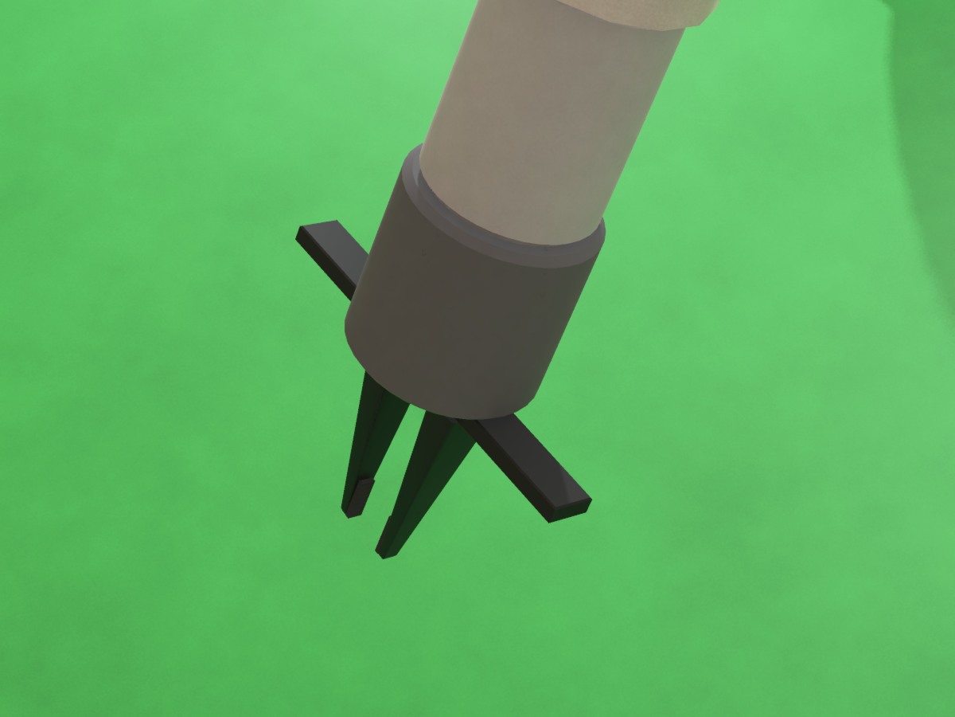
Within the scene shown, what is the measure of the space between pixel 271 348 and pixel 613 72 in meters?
0.360

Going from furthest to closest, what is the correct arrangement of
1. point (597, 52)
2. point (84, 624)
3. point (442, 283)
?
point (84, 624) > point (442, 283) > point (597, 52)

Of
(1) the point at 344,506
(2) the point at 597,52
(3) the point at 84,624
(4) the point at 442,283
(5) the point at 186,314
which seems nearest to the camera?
(2) the point at 597,52

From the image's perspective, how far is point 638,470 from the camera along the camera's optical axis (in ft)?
3.015

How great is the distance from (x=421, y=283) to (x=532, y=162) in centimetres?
4.9

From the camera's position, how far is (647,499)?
91.2 cm

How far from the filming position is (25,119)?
1005 mm

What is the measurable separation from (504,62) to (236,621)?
327 mm

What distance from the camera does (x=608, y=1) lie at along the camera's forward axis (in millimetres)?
591

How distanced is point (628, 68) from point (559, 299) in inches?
2.93

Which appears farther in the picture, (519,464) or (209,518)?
(209,518)

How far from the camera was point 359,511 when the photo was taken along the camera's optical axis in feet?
2.421

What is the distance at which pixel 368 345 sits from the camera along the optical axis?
0.671 meters

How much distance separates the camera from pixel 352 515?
2.418 feet

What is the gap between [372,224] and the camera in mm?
980

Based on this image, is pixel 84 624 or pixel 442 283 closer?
pixel 442 283

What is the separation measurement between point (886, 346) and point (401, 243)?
354mm

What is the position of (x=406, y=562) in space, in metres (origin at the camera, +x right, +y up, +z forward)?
(-0.026, -0.075, 0.893)

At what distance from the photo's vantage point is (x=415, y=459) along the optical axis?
0.701 metres

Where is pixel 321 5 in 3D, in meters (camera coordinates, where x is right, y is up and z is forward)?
(-0.068, 0.152, 1.046)

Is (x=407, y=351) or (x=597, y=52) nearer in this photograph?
(x=597, y=52)

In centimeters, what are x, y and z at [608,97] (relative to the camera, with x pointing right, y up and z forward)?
(3.3, 6.6, 61.5)

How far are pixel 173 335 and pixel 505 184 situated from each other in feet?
1.125
